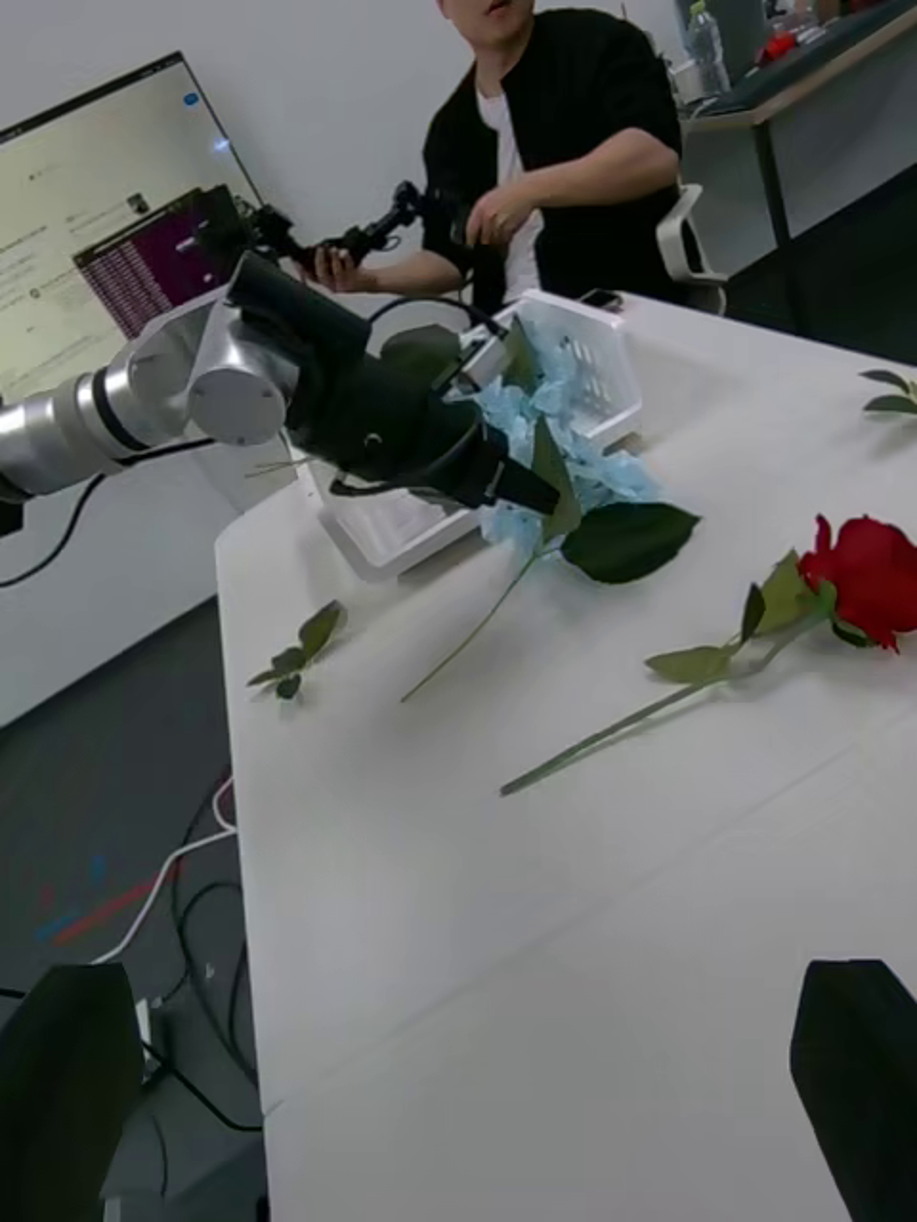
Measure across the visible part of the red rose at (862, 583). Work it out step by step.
True size ≈ 6.3 cm
Edge pixels: (846, 622), (888, 526)
Size in the image = √((888 − 846)² + (622 − 526)²) = 105 px
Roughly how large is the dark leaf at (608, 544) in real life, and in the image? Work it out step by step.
True size ≈ 10.2 cm
Edge pixels: (564, 544), (684, 544)
Size in the image = 684 − 564 = 120 px
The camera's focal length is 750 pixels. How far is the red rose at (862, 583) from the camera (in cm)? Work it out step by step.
Depth = focal length × true size ÷ size in the image = 750 × 6.3 ÷ 105 = 45.0 cm
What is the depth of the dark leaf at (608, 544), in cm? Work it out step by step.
Depth = focal length × true size ÷ size in the image = 750 × 10.2 ÷ 120 = 63.7 cm
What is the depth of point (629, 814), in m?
0.476
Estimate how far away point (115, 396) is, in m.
0.547
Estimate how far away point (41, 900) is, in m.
1.930
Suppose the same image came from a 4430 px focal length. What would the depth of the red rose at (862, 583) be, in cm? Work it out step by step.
Depth = focal length × true size ÷ size in the image = 4430 × 6.3 ÷ 105 = 265.8 cm
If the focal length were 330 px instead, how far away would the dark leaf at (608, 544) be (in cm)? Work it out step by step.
Depth = focal length × true size ÷ size in the image = 330 × 10.2 ÷ 120 = 28.0 cm
